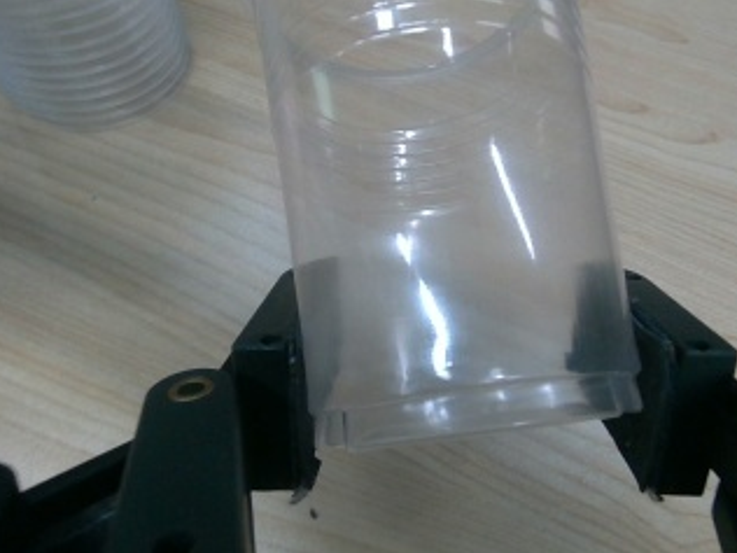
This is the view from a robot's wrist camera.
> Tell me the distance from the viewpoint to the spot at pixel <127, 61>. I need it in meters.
approximately 0.178 meters
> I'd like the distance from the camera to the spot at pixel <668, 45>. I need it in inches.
approximately 9.3 inches
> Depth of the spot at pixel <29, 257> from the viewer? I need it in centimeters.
approximately 17.0 centimeters
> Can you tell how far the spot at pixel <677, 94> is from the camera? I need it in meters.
approximately 0.222 meters
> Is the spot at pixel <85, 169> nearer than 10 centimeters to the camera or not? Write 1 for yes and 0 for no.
0
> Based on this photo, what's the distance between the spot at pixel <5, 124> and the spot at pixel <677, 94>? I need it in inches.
approximately 10.9 inches
